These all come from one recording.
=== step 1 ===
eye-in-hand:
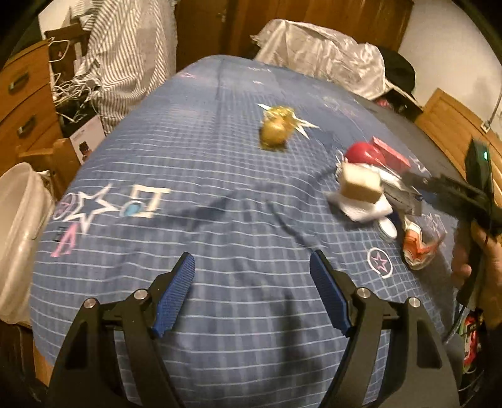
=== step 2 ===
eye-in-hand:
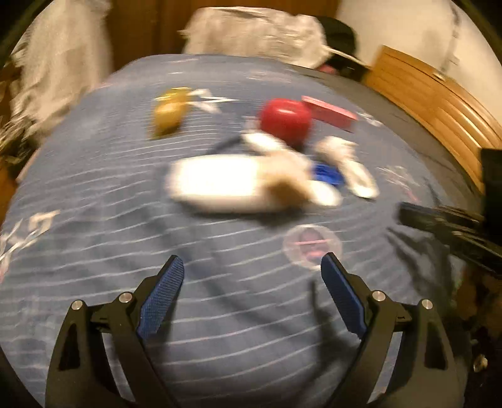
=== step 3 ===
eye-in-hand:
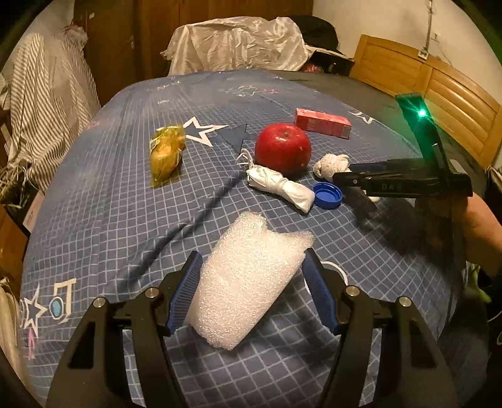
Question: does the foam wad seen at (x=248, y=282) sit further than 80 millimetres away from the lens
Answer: Yes

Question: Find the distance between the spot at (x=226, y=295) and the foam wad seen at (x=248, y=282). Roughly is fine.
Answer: Roughly 15 millimetres

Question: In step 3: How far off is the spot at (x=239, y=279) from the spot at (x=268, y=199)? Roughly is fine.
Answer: Roughly 113 millimetres

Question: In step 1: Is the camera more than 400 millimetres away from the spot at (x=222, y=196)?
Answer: No

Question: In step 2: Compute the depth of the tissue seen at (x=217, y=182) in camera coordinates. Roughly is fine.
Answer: Roughly 140 millimetres

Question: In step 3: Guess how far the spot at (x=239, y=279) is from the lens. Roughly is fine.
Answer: Roughly 109 millimetres

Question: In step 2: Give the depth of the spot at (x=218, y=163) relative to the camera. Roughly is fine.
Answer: Roughly 148 millimetres

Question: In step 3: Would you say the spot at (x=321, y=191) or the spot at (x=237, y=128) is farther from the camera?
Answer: The spot at (x=237, y=128)

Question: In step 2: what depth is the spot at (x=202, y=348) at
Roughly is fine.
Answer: Roughly 89 millimetres

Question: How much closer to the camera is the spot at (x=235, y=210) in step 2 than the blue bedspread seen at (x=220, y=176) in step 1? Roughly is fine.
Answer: 61 millimetres

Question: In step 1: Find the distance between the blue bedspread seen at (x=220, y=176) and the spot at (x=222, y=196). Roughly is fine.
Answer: Roughly 32 millimetres

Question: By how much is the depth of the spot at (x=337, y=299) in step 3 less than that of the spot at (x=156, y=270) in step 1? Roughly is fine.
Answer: 53 millimetres

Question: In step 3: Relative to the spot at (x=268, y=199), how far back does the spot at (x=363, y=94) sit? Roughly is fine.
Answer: Roughly 614 millimetres

